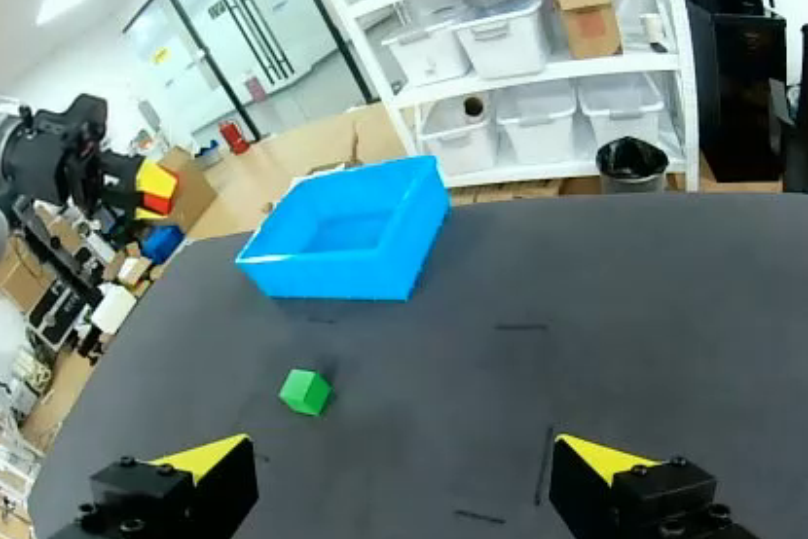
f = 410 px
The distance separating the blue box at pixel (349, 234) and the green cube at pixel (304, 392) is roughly 26 centimetres.
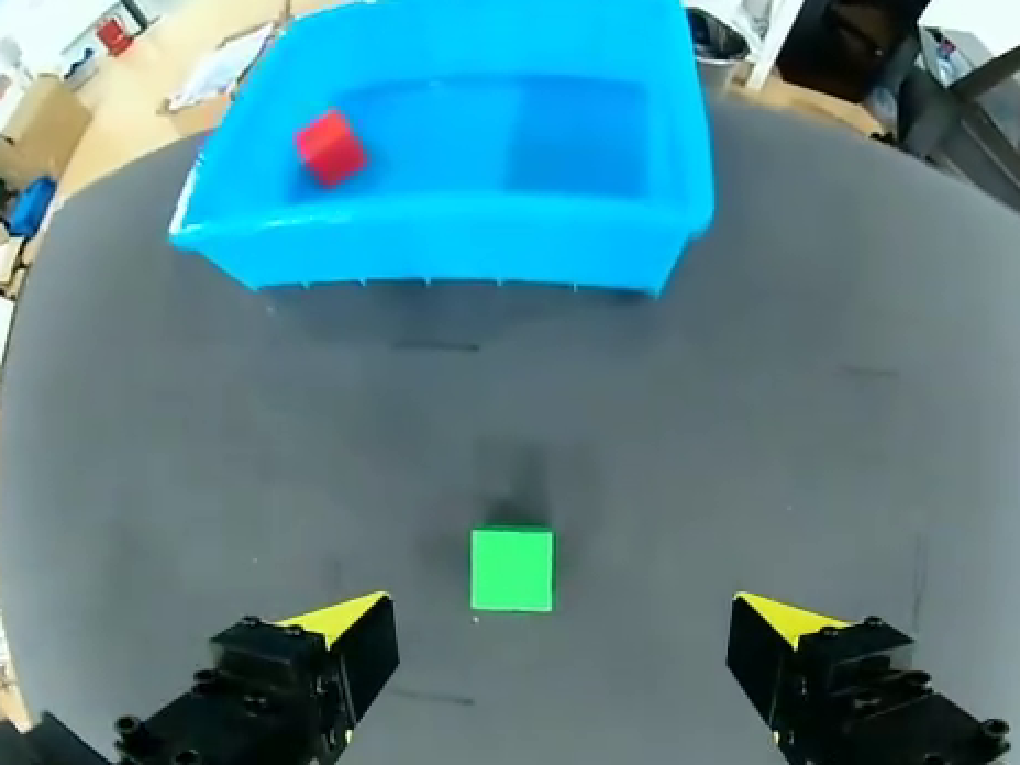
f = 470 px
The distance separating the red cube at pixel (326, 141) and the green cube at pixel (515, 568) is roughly 22 centimetres.
